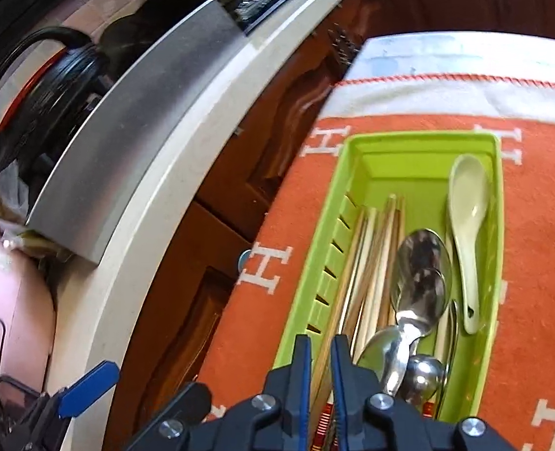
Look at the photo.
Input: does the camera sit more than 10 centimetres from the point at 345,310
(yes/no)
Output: yes
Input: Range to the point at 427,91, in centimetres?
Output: 27.3
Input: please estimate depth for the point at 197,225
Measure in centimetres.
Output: 31.5
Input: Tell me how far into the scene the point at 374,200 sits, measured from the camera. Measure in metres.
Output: 0.237
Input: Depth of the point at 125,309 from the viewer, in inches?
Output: 9.2
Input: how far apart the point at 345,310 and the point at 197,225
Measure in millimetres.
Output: 187
